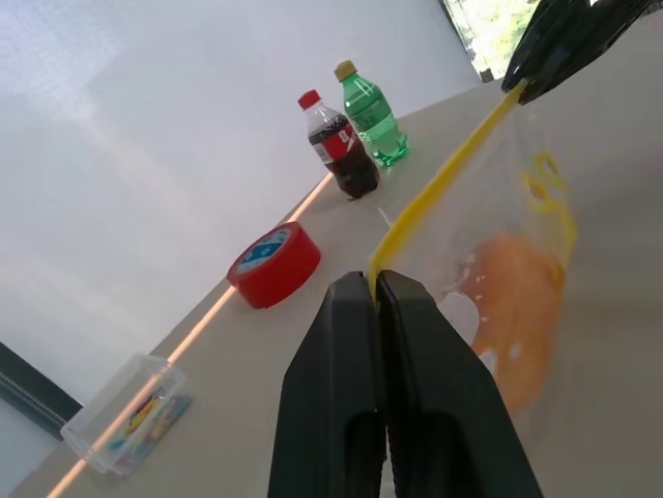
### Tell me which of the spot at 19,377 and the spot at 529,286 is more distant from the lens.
The spot at 19,377.

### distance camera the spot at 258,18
Approx. 84.9 centimetres.

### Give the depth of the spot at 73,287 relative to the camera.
Approx. 67.2 centimetres.

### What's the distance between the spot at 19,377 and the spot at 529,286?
Approx. 73.7 centimetres.

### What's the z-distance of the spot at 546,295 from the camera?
Approx. 21.4 centimetres.

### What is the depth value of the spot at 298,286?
Approx. 45.0 centimetres.

